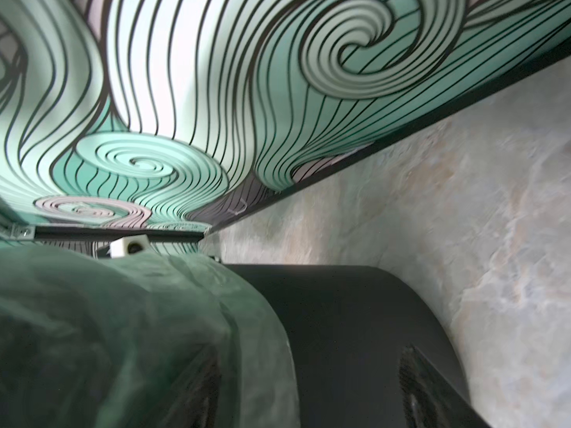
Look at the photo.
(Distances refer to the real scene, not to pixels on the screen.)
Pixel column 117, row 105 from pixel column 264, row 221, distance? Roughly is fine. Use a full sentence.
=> Taking depth into account, pixel column 117, row 105 and pixel column 264, row 221 are 238 mm apart.
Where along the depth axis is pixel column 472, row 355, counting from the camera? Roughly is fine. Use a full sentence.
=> Looking through the camera, pixel column 472, row 355 is about 175 mm away.
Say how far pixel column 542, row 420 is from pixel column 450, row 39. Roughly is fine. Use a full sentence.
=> Going straight from pixel column 542, row 420 to pixel column 450, row 39 covers 224 mm.
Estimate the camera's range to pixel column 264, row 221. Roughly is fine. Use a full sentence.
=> The camera is separated from pixel column 264, row 221 by 427 mm.
